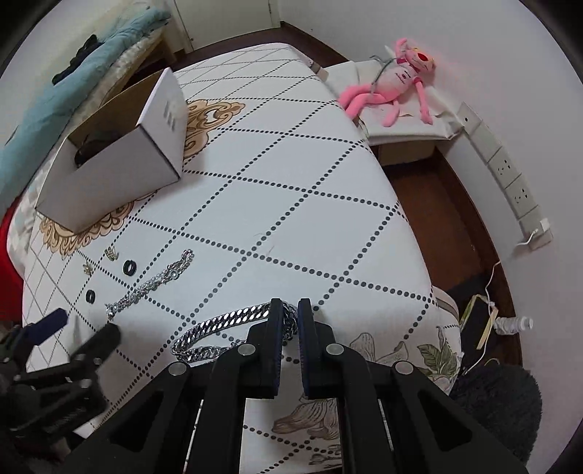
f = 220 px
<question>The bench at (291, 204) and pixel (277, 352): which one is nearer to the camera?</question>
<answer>pixel (277, 352)</answer>
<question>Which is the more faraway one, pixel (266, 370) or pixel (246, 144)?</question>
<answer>pixel (246, 144)</answer>
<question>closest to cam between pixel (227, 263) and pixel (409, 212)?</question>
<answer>pixel (227, 263)</answer>
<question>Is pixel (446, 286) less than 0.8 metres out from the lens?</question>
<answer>yep</answer>
